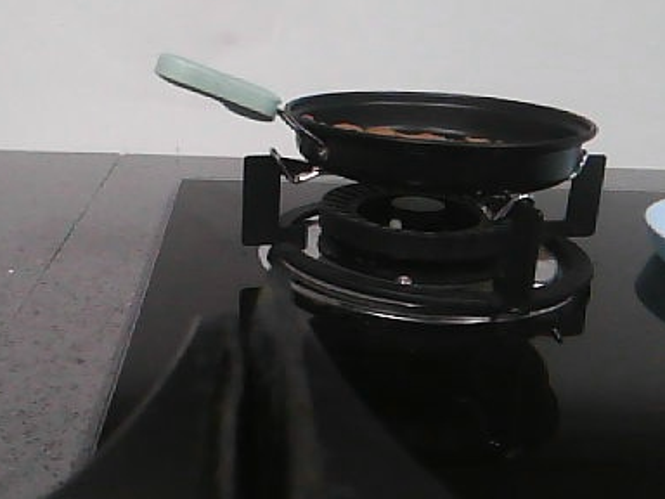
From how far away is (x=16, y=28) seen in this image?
27.20 inches

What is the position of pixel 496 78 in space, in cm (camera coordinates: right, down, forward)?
(14.2, -14.8, 74.4)

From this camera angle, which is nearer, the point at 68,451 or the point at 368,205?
the point at 68,451

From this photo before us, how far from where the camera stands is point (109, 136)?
0.732 m

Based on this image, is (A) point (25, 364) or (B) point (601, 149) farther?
(B) point (601, 149)

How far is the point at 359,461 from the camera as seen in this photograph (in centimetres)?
8.2

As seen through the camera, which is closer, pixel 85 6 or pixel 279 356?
pixel 279 356

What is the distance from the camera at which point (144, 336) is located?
388mm

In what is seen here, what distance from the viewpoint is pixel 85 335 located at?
1.291 ft

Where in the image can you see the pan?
(439,139)

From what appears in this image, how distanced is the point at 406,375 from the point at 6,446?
162 mm

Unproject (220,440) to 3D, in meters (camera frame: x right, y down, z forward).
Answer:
(-0.012, 0.020, 0.089)

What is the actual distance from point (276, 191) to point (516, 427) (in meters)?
0.184

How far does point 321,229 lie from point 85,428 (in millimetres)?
198

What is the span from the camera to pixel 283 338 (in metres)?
0.111

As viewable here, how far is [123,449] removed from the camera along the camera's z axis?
83mm

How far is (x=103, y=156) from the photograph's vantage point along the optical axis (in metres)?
0.722

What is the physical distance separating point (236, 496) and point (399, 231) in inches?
14.09
